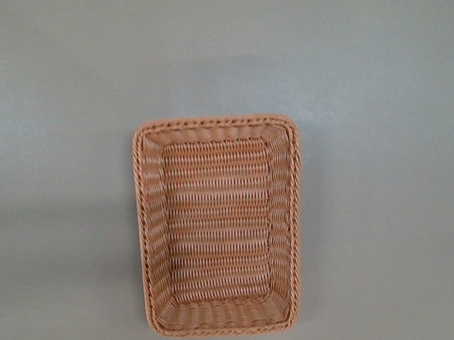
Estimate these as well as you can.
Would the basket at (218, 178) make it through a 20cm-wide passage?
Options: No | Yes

No

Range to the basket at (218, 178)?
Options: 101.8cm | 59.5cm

59.5cm

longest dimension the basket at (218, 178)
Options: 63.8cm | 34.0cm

34.0cm

